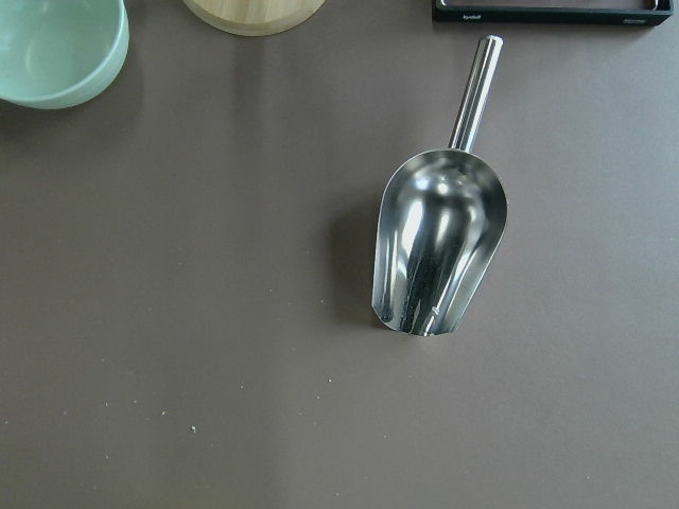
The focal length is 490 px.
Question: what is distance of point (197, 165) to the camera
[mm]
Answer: roughly 414 millimeters

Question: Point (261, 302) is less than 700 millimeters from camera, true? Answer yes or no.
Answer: yes

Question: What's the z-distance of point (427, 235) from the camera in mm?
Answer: roughly 390 millimeters

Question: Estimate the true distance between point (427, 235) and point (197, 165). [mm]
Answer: roughly 200 millimeters

